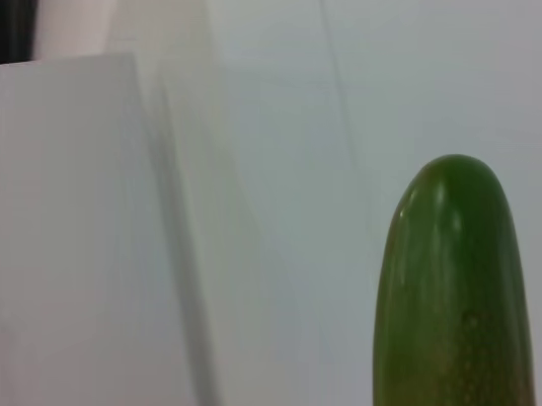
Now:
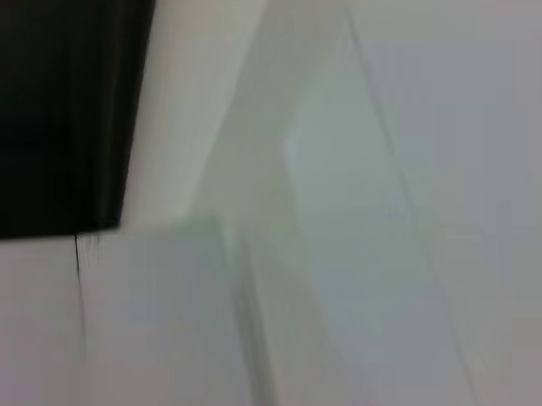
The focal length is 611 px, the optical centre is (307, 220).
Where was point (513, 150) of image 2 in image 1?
[450, 5]
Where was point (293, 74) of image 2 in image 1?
out of view
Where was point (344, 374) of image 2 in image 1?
[251, 229]
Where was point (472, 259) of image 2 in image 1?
[390, 127]
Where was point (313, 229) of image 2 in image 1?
[227, 71]
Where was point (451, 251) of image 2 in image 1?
[369, 116]
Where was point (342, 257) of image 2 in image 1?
[256, 107]
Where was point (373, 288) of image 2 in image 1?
[285, 145]
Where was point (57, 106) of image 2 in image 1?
out of view
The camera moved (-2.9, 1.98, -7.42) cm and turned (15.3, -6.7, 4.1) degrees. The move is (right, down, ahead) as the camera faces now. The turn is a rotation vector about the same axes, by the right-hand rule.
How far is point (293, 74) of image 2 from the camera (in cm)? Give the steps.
Same point in image 1: out of view, so can't triangulate
Depth ≈ 113.3 cm
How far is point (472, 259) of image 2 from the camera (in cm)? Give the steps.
Same point in image 1: (390, 127)
Lens distortion: small
Without the rotation = (390, 127) rotated by (-15.3, 6.7, -4.1) degrees = (463, 283)
Disparity in y = 283 - 259 = 24 px
Pixels from centre = 283 - 220 = 63 px
Depth = (focal length · move down - pixels from centre · move ahead) / disparity = (611 · 1.98 - 63 · (-7.42)) / 24 = (1209.78 - (-467.46)) / 24 = 1677.24 / 24 = 69.9 cm
